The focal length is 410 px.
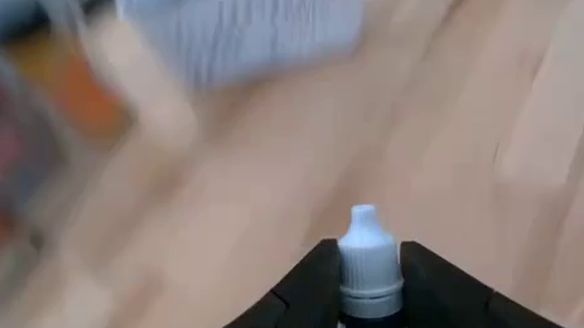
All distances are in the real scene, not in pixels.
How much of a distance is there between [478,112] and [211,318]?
22.0 centimetres

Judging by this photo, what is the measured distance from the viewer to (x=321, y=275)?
3.21 inches

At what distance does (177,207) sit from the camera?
286 millimetres

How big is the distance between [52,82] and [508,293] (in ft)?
1.160

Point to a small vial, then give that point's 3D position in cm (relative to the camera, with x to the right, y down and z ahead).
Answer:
(370, 303), at (1.7, 3.0, 8.5)

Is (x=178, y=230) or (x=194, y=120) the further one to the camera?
(x=194, y=120)

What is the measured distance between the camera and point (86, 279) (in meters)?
0.269

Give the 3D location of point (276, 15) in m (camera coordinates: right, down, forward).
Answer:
(-0.011, -0.117, 0.336)

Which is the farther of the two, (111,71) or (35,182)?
(111,71)

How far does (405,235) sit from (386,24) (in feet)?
0.658

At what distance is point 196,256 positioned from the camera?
260mm

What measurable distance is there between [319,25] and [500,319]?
0.322m

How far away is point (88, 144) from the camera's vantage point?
344 millimetres

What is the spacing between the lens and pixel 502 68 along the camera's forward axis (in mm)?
295

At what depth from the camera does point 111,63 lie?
0.402 m

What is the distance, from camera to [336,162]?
27.9 centimetres

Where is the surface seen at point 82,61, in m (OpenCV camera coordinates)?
(-0.162, -0.079, 0.341)

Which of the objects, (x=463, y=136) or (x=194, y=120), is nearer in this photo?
(x=463, y=136)
